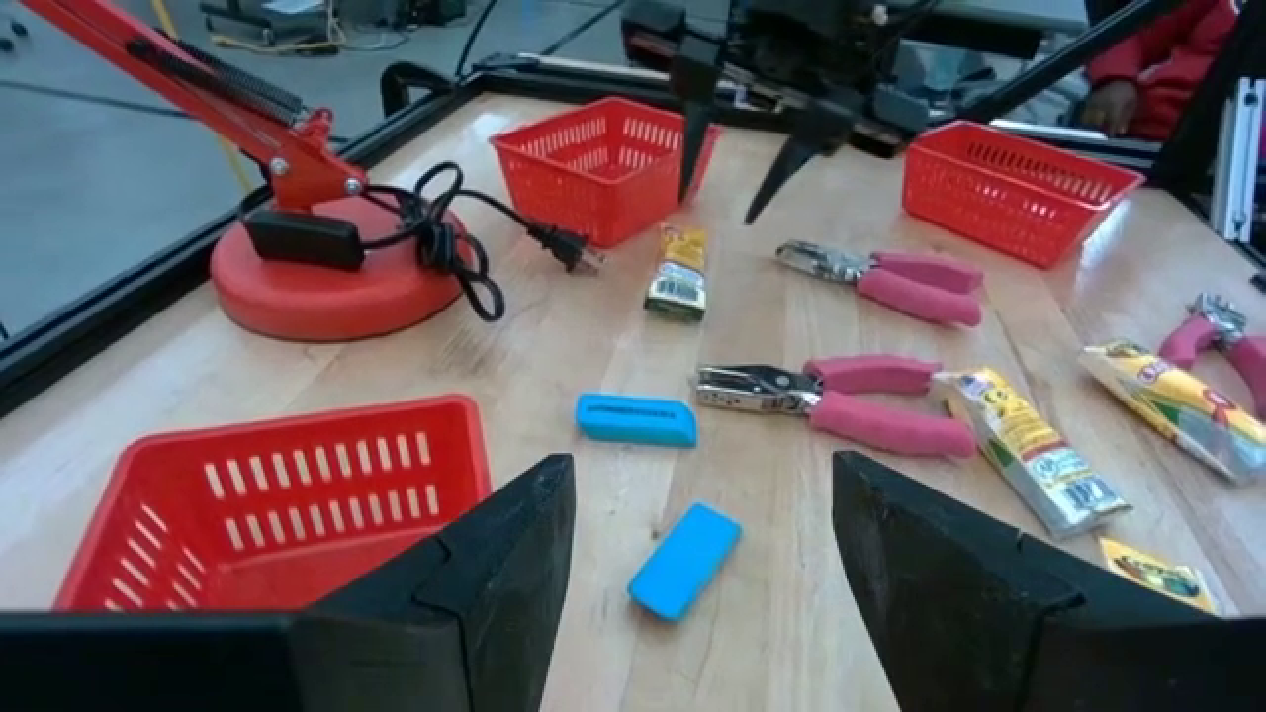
estimated width of the eraser at x=683, y=564: 24 millimetres
measured distance the yellow packet at x=1189, y=412 to the eraser at x=683, y=564: 283 millimetres
